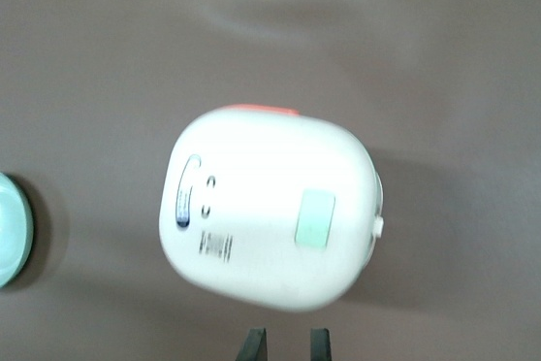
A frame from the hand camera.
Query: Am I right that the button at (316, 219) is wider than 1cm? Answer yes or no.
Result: Yes.
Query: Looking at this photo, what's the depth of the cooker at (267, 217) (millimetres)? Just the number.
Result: 300
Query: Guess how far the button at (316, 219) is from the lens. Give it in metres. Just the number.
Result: 0.295
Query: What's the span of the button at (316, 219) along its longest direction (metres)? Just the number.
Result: 0.046
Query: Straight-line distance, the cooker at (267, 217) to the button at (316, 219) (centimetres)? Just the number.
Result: 4.0
